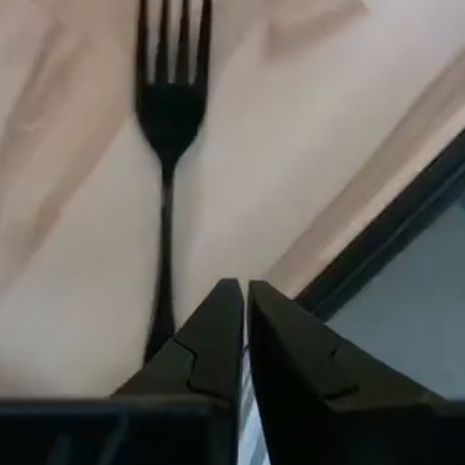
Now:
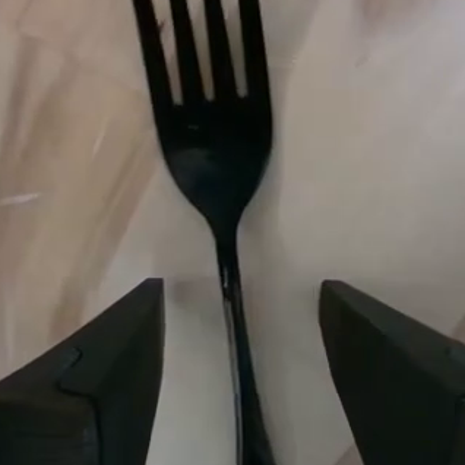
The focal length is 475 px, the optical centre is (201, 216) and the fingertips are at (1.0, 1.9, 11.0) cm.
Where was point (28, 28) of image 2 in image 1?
[58, 14]
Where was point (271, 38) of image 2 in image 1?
[214, 48]
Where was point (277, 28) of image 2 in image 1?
[218, 42]
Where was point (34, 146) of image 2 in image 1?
[46, 93]
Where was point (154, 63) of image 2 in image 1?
[141, 53]
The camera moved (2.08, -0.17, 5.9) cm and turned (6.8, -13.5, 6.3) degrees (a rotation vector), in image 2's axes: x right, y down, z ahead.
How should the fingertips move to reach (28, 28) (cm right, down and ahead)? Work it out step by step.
In image 1: (58, 14)
Lens distortion: small
Without the rotation = (58, 14) rotated by (-6.8, 13.5, -6.3) degrees = (161, 94)
Disparity in x = 161 - 28 = 133 px
Pixels from centre = 161 - 201 = -40 px
Depth = (focal length * move right - pixels from centre * move ahead) / disparity = (475 * 2.08 - (-40) * 5.9) / 133 = (988 - (-236)) / 133 = 1224 / 133 = 9.2 cm
Right of the camera = (x - centre x) * depth / focal length = (28 - 201) * 9.2 / 475 = -3.4 cm
Down from the camera = (y - centre y) * depth / focal length = (28 - 216) * 9.2 / 475 = -3.6 cm
Offset = (right, down, depth) - fingertips = (-3.4, -3.6, 9.2) - (1.0, 1.9, 11.0) = (-4.4, -5.5, -1.8) cm
Is that point where the fingertips would close? no
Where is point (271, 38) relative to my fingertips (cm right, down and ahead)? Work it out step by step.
In image 1: (214, 48)
Lens distortion: small
Without the rotation = (214, 48) rotated by (-6.8, 13.5, -6.3) degrees = (311, 99)
Disparity in y = 99 - 38 = 61 px
Pixels from centre = 99 - 216 = -117 px
Depth = (focal length * move down - pixels from centre * move ahead) / disparity = (475 * (-0.17) - (-117) * 5.9) / 61 = (-80.75 - (-690.3)) / 61 = 609.55 / 61 = 10.0 cm
Right of the camera = (x - centre x) * depth / focal length = (271 - 201) * 10.0 / 475 = 1.5 cm
Down from the camera = (y - centre y) * depth / focal length = (38 - 216) * 10.0 / 475 = -3.7 cm
Offset = (right, down, depth) - fingertips = (1.5, -3.7, 10.0) - (1.0, 1.9, 11.0) = (0.5, -5.6, -1.0) cm
Is that point where the fingertips would close? no
